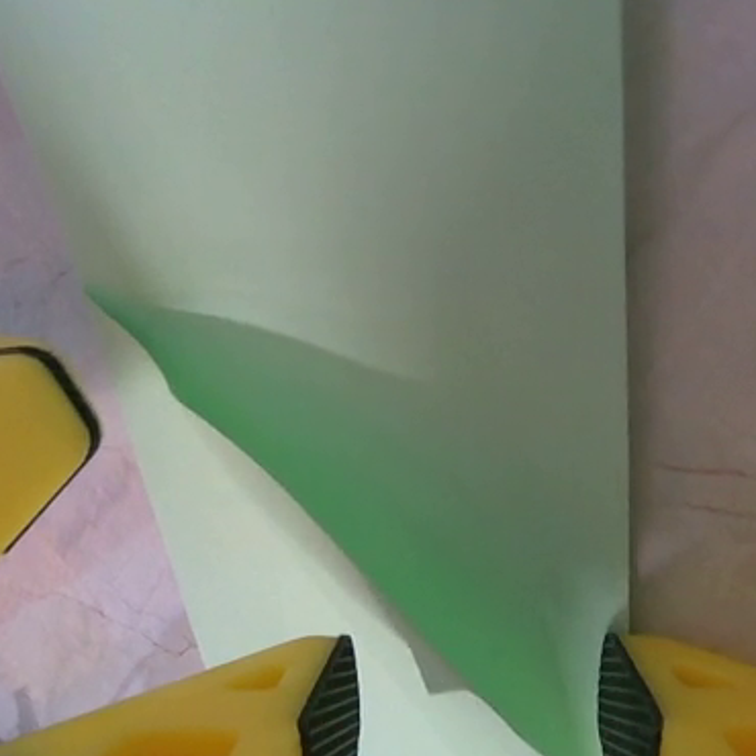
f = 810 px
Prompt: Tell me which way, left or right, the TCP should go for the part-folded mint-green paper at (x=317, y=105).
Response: Left

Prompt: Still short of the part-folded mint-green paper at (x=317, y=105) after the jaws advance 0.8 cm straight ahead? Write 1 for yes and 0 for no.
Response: 1

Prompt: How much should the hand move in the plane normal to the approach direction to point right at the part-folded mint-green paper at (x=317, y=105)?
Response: 1.7 cm to the left, 6.1 cm up

